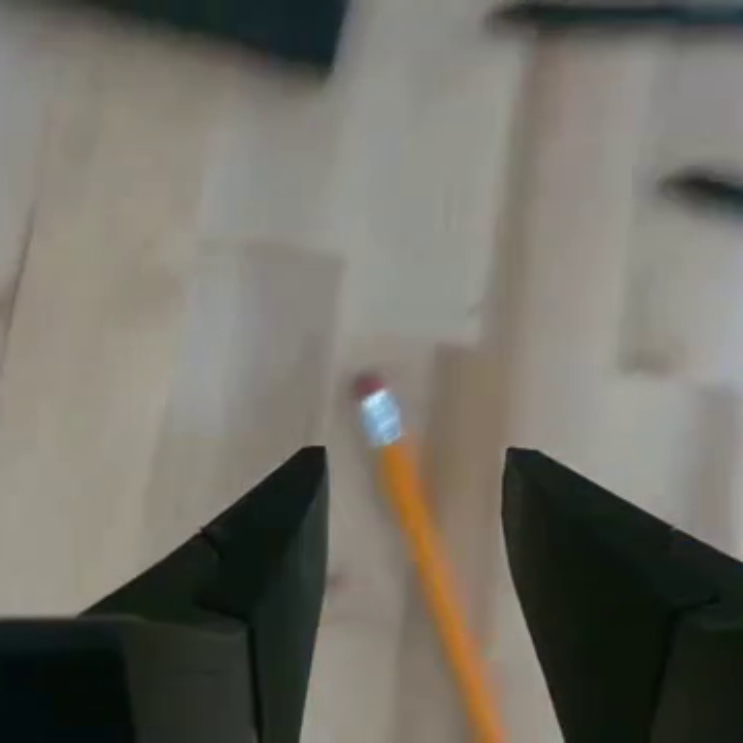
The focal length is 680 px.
Query: How much more must the gripper move forward for its fingers to be level with the orange pencil seen at (417, 539)?
(1) 2.7 in (2) 5.0 in
Result: 1
Query: How much up-down offset separates the orange pencil seen at (417, 539) from the TCP's approach line in the tool frame?
(1) down 2.3 in (2) up 2.3 in
Result: 1
